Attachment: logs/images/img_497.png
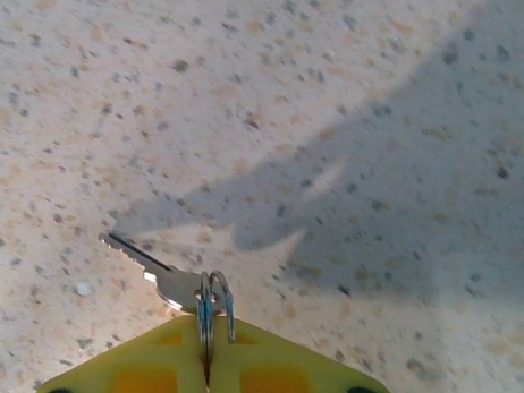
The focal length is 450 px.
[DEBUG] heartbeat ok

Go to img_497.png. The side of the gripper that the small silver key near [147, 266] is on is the left.
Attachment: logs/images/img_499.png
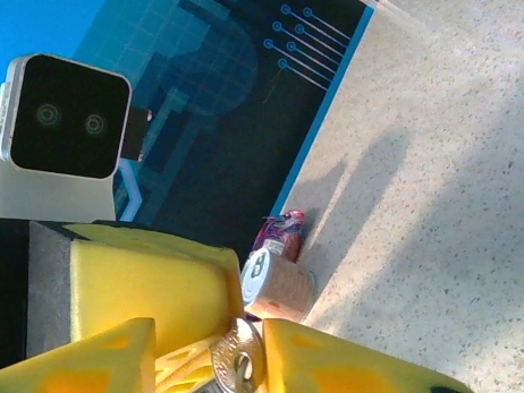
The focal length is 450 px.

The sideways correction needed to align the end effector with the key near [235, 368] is 5 millimetres right.
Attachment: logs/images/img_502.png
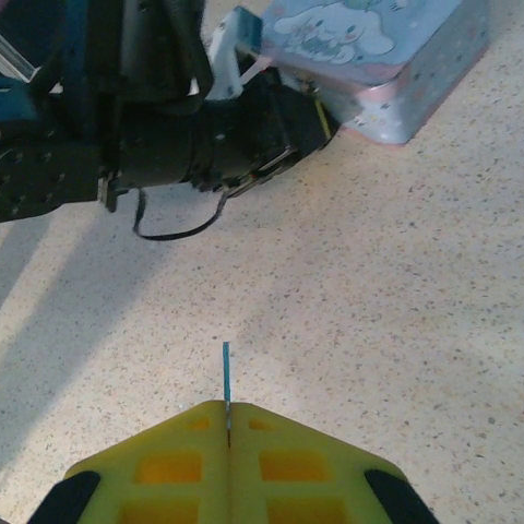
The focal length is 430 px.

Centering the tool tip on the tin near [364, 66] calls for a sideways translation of 102 millimetres right.
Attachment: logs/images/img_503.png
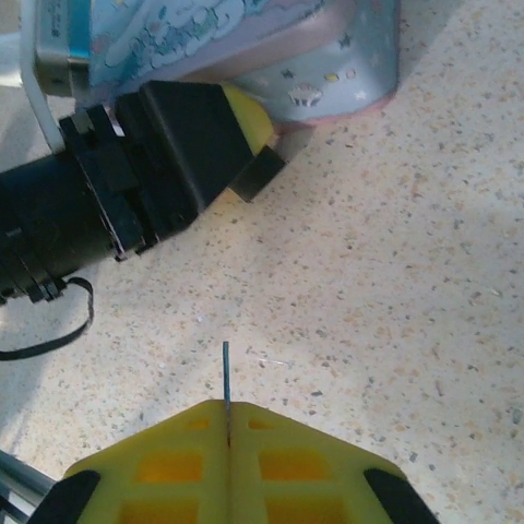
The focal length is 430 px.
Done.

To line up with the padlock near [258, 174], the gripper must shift right.
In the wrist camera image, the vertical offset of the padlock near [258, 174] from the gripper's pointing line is 14 millimetres up.
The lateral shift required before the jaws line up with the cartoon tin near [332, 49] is 43 millimetres right.
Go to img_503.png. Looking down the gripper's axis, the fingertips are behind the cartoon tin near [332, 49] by 129 millimetres.
